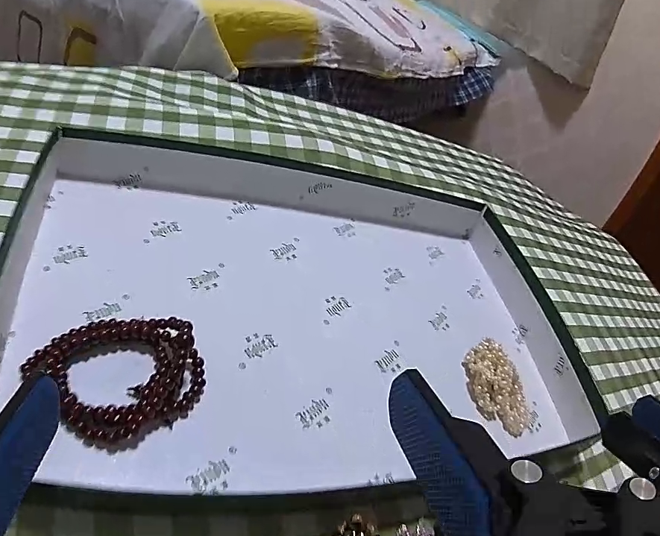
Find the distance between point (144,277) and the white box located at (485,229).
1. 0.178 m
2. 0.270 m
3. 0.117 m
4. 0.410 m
2
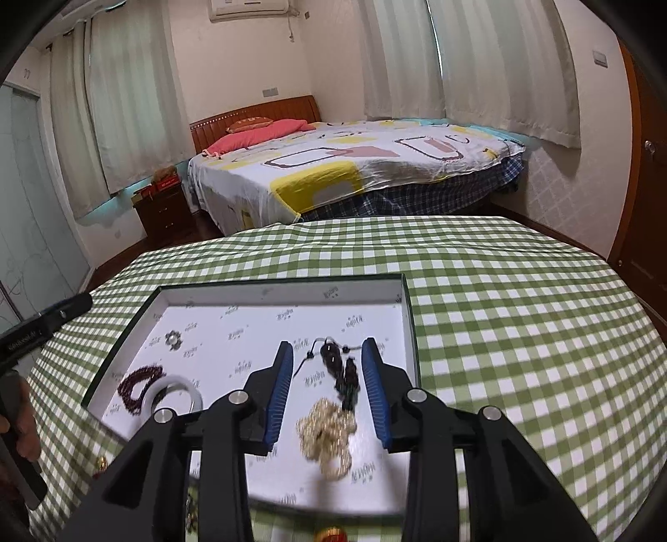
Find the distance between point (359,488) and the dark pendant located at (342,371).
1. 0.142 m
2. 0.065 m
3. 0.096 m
3
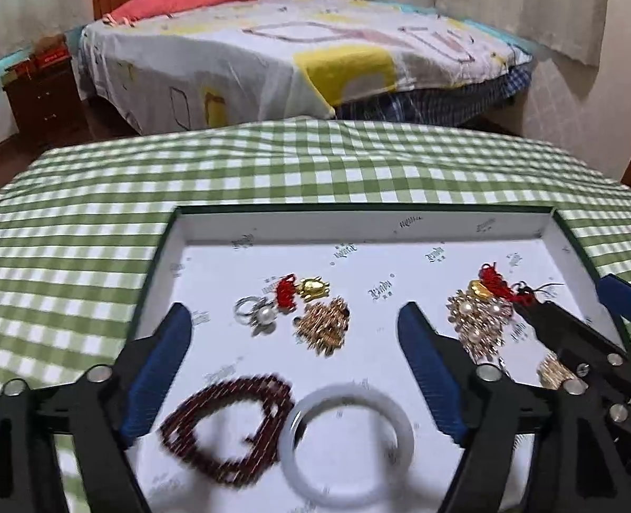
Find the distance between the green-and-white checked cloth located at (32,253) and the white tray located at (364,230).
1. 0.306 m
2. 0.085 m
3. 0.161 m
1
